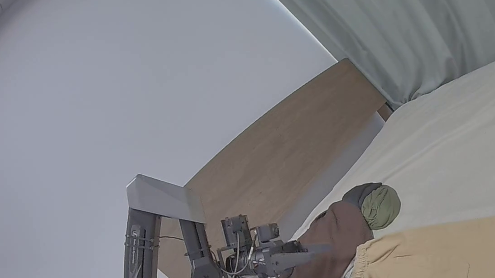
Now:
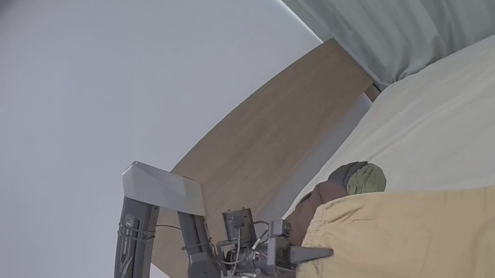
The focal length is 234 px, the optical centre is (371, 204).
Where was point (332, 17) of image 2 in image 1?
[347, 37]
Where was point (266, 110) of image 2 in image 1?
[281, 127]
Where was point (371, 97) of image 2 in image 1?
[384, 116]
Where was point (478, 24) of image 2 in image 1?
[489, 46]
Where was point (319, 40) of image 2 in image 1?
[334, 59]
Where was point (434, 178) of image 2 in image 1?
[449, 203]
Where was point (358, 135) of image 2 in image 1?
[372, 155]
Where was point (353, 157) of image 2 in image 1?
[367, 177]
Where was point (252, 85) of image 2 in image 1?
[268, 102]
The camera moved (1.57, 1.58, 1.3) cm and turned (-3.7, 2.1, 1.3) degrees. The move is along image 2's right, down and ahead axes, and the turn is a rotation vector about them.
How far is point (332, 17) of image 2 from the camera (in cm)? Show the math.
Match in image 1: (347, 37)
Lens distortion: too large to triangulate
Estimated depth: about 115.4 cm
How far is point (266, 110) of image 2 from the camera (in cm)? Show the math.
Match in image 1: (281, 127)
Lens distortion: too large to triangulate
Estimated depth: about 101.1 cm
